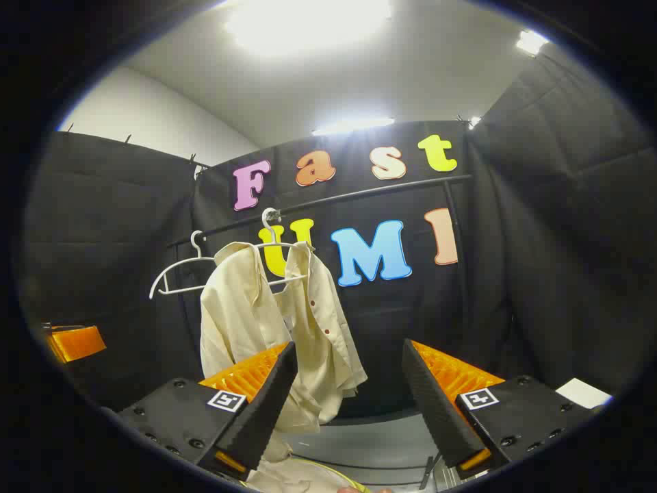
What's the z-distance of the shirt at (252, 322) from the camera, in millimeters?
Roughly 394 millimeters from the viewpoint.
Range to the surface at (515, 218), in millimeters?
Close to 735 millimeters.
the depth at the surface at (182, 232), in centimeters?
Somewhere near 119.4 centimeters.
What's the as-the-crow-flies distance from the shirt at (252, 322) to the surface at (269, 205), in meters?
Around 0.926 meters, point to point.
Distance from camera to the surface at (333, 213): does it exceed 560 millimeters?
Yep
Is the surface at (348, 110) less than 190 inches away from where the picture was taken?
Yep
